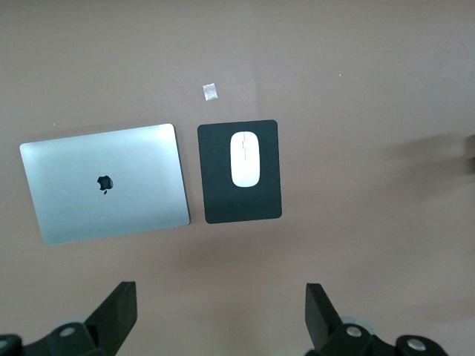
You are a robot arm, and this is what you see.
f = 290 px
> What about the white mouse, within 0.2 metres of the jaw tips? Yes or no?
no
